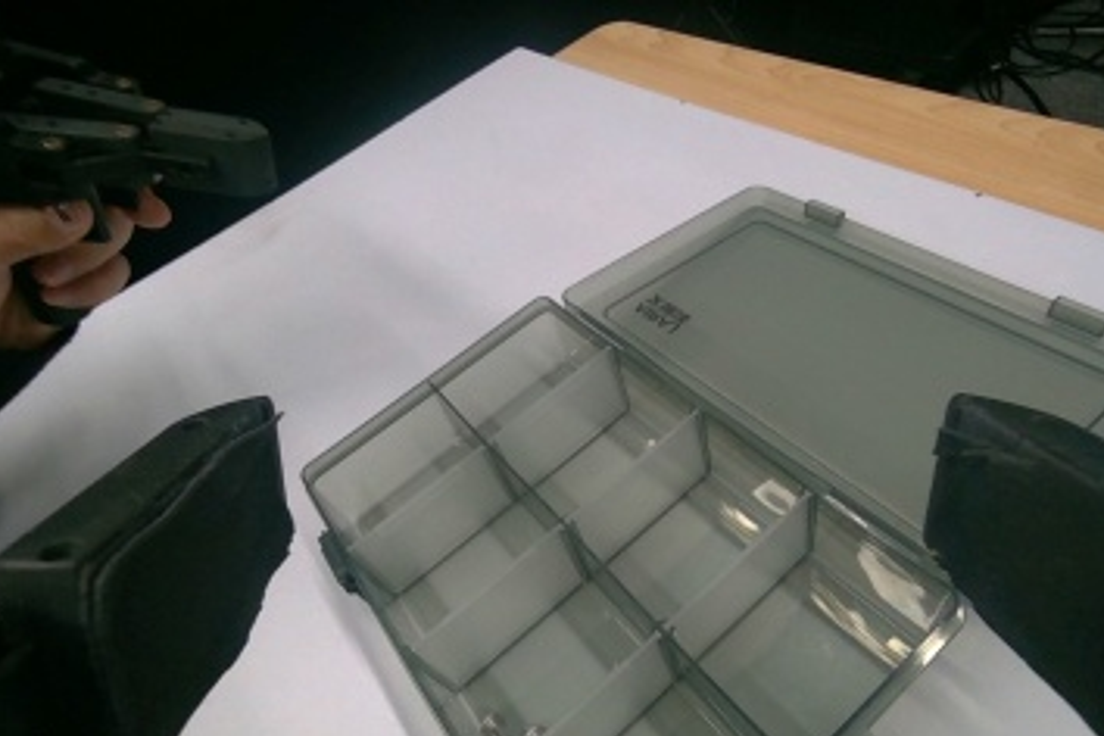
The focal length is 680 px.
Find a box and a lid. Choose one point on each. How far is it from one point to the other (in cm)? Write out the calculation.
Box: at (622, 509), depth ≈ 24.3 cm
Lid: at (821, 325), depth ≈ 29.7 cm
Gap across the image ≈ 11.7 cm
Depth gap = 29.7 - 24.3 = 5.4 cm
Straight-line distance = √(gap across the image² + depth gap²) = √(11.7² + 5.4²) = 12.9 cm
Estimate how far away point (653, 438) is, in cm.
28.9
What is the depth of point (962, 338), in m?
0.273
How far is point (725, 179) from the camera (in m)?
0.391
